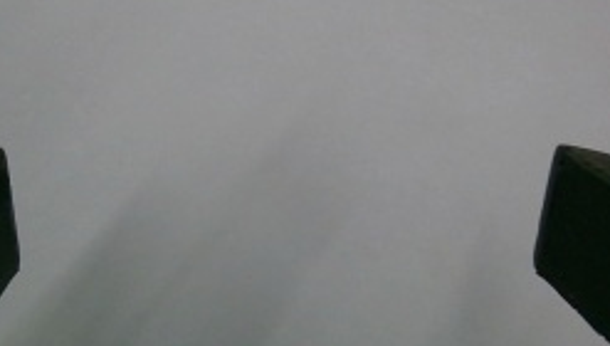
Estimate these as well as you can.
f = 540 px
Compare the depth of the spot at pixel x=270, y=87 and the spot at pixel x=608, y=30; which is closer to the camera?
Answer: spot at pixel x=270, y=87
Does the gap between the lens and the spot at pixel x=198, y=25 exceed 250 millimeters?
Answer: No.
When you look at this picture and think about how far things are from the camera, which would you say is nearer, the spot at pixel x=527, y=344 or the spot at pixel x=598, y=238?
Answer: spot at pixel x=598, y=238
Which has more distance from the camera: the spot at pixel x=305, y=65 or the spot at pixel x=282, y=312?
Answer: spot at pixel x=305, y=65
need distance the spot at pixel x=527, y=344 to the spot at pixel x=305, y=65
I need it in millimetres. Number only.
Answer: 98
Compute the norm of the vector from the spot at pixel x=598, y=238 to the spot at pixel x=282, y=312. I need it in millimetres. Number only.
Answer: 75
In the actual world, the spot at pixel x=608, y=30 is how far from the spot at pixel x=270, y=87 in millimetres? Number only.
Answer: 130
